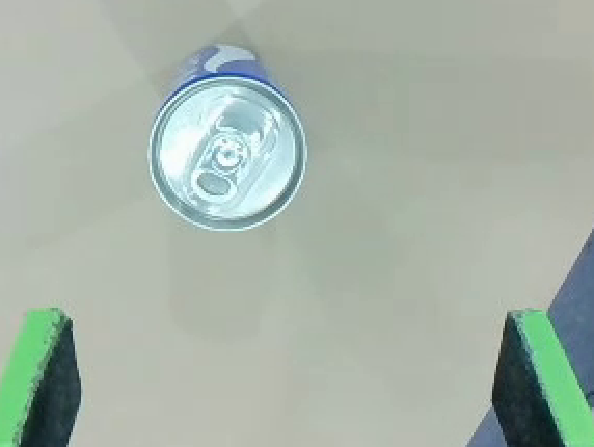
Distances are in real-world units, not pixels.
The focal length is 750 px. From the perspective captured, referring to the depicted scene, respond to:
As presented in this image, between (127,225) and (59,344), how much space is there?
0.267m

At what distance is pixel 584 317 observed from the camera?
148.6cm

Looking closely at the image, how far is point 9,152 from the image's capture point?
36.6 cm

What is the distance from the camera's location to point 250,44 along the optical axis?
1.194ft

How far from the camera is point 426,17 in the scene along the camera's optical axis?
1.214 feet

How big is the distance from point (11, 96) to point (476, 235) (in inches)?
10.26

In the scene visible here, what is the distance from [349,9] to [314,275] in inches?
5.62

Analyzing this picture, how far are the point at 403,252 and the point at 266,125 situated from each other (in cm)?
18.3

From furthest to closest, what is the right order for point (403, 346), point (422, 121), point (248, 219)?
point (403, 346), point (422, 121), point (248, 219)

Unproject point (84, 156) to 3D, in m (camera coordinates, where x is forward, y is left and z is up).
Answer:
(0.371, 0.109, 0.033)

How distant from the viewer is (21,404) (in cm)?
10.6

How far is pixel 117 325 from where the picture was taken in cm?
40.2

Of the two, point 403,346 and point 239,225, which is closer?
point 239,225

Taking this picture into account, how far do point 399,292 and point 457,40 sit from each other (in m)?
0.142

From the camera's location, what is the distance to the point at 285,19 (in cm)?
36.2

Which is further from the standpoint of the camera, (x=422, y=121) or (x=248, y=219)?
(x=422, y=121)

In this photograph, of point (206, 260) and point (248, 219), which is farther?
point (206, 260)

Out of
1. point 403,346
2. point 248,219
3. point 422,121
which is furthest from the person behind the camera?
point 403,346

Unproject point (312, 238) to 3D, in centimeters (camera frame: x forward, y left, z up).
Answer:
(39.9, -0.8, -0.8)

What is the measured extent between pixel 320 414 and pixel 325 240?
11.0 centimetres

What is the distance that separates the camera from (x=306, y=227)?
397mm

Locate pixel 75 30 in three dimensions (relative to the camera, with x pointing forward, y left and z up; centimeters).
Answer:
(35.1, 11.0, 9.4)

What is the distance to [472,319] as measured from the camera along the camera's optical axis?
427 millimetres
